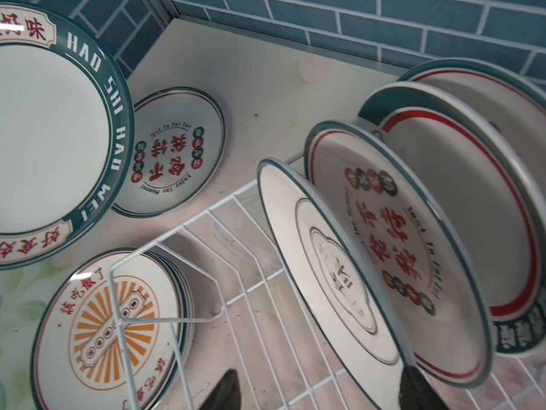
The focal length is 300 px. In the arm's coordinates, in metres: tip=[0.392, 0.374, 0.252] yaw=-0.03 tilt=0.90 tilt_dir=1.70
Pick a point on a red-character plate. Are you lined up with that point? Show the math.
Red-character plate: pixel (168, 149)
Where the gripper would land if lowered vertically: (355, 366)
Gap right in the picture ≈ -0.255 m
Gap up in the picture ≈ 0.263 m
Picture right, in the arm's axes = (cos(yaw), sin(yaw)) = (cos(-0.03), sin(-0.03)) = (1.000, -0.030)
Picture up, in the arm's axes = (-sin(yaw), cos(yaw)) = (0.030, 1.000)
Move = gap right × picture right + gap up × picture up = -0.255 × (1.000, -0.030) + 0.263 × (0.030, 1.000) = (-0.247, 0.271) m
Target = tip + move = (0.392, 0.374) + (-0.247, 0.271) = (0.145, 0.645) m
Length of the move = √((-0.247)² + 0.271²) = 0.367 m
Lined up (within 0.02 m)? 0.367 ≥ 0.02, so no
